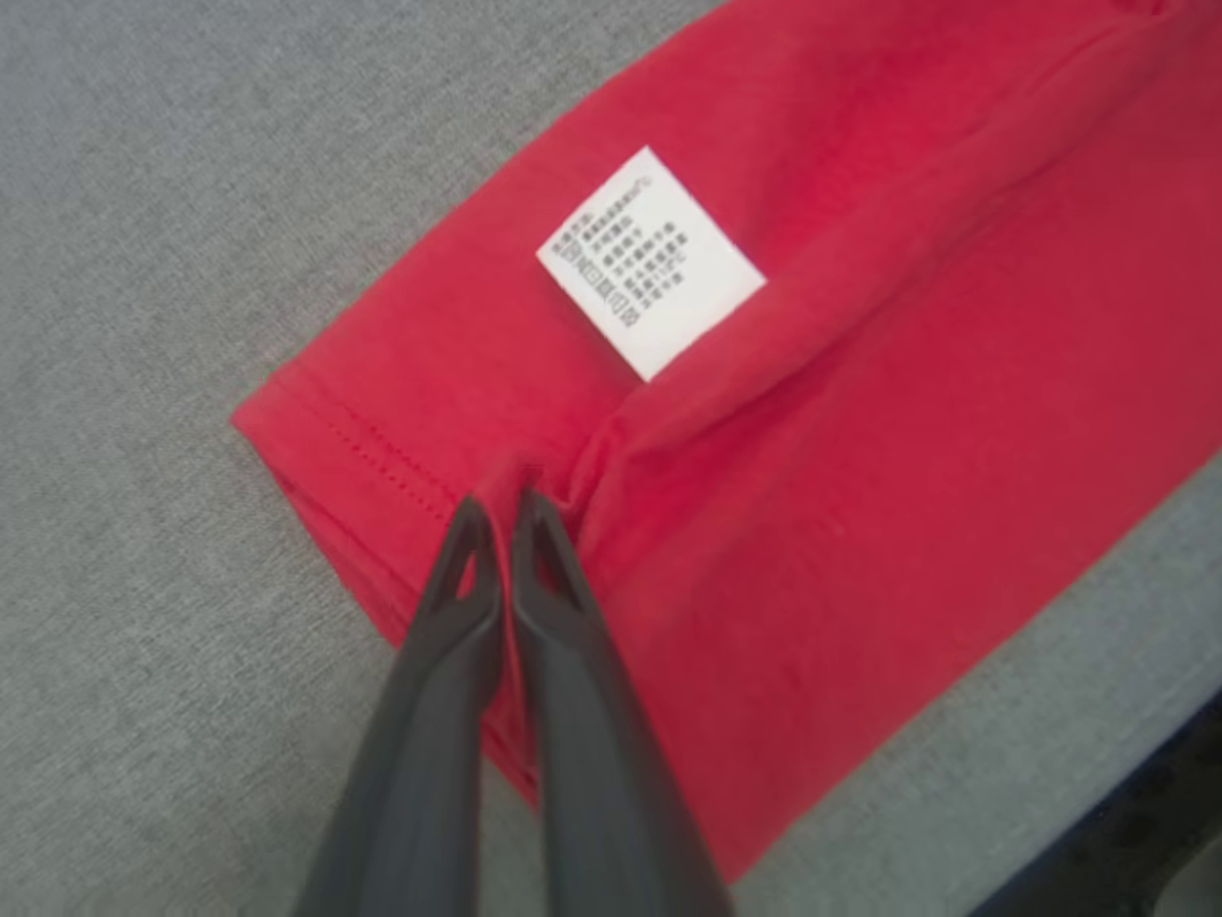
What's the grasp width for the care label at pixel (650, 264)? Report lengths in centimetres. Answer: 2.7 cm
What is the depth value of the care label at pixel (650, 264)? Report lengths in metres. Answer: 0.114 m
